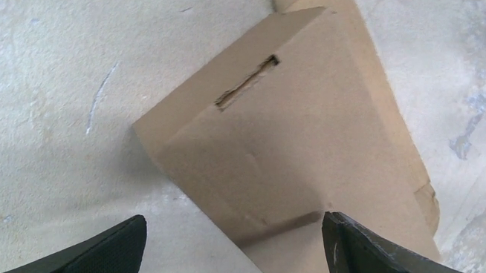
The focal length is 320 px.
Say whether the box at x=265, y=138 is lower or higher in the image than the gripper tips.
higher
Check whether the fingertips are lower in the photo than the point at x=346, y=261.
no
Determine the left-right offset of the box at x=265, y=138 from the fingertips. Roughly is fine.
1 cm right
